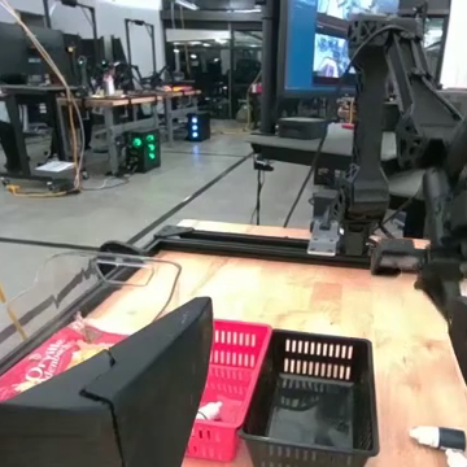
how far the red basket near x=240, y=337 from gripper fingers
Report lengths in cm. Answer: Estimated at 37.9 centimeters.
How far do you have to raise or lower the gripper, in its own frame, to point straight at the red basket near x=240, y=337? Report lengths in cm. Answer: It's 21.1 centimeters down in the gripper's frame.
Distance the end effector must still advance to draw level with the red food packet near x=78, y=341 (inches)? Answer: 11.6 inches from the fingertips.
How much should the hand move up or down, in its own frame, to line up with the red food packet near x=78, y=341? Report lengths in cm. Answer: You'd move 20.8 centimeters down.
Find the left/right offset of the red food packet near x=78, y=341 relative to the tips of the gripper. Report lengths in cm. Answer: About 24.5 centimeters to the left.
